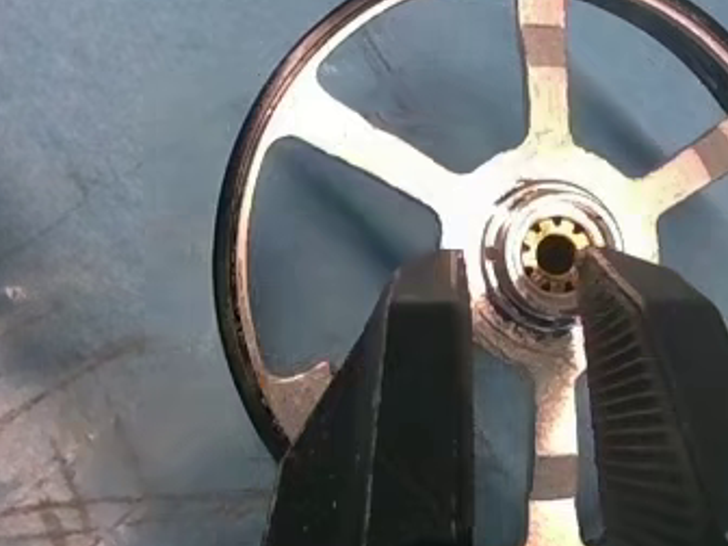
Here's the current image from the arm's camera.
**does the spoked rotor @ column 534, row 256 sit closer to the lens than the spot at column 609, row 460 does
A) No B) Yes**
A

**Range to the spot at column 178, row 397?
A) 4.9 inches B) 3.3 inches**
A

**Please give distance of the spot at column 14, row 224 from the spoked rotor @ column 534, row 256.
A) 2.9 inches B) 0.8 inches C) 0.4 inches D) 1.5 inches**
A

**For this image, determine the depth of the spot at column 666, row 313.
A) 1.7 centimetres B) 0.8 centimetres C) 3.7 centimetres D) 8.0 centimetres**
D

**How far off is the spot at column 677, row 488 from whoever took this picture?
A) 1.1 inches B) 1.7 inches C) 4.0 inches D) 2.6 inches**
D

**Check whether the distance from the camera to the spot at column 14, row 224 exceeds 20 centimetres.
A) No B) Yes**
A

